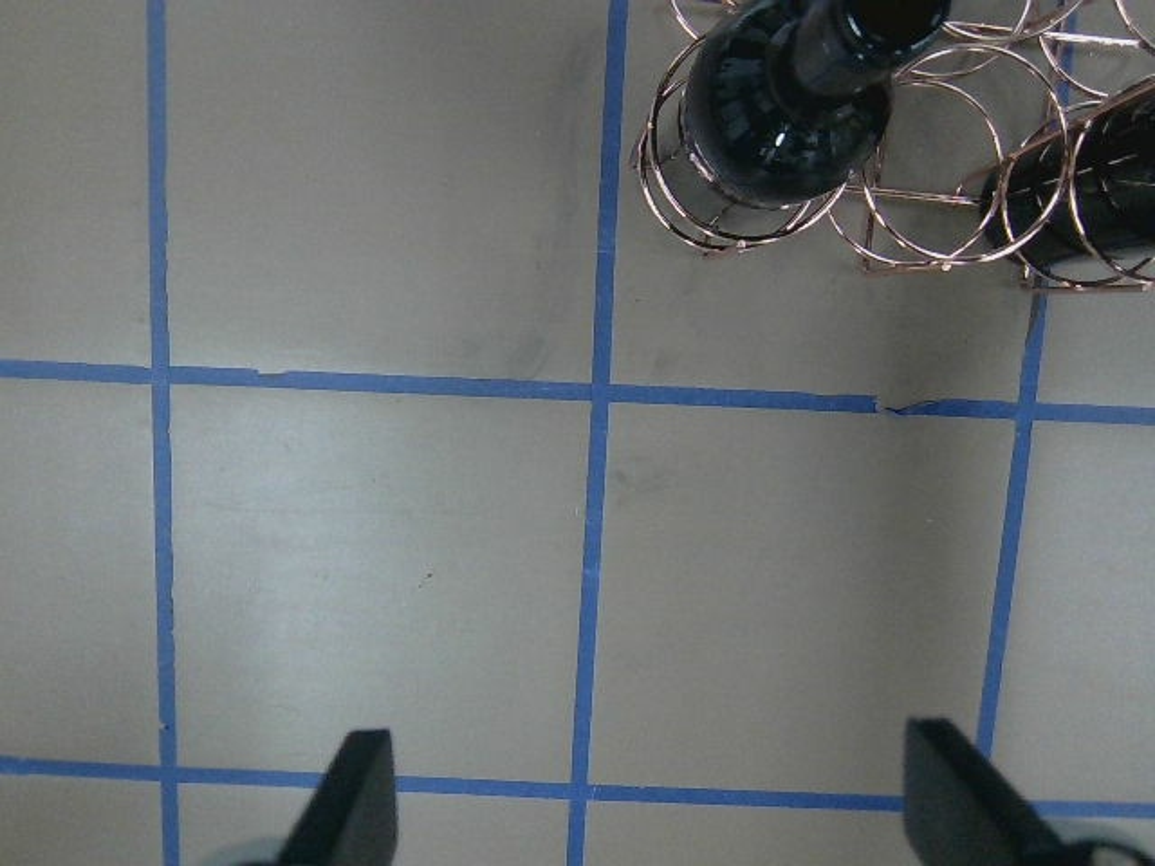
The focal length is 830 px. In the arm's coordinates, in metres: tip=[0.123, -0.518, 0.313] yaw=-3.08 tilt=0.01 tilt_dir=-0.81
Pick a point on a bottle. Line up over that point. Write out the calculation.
Bottle: at (787, 85)
Going straight down, the gripper lands at: (609, 490)
Gap right in the image ≈ 0.053 m
Gap up in the image ≈ 0.158 m
Image right, in the arm's axes = (cos(yaw), sin(yaw)) = (cos(-3.08), sin(-3.08)) = (-0.998, -0.062)
Image up, in the arm's axes = (-sin(yaw), cos(yaw)) = (0.062, -0.998)
Move = gap right · image right + gap up · image up = 0.053 · (-0.998, -0.062) + 0.158 · (0.062, -0.998) = (-0.043, -0.161) m
Target = tip + move = (0.123, -0.518) + (-0.043, -0.161) = (0.080, -0.679) m
Distance to move = √((-0.043)² + (-0.161)²) = 0.167 m
Lined up to begin with (within 0.02 m)? 0.167 ≥ 0.02, so no
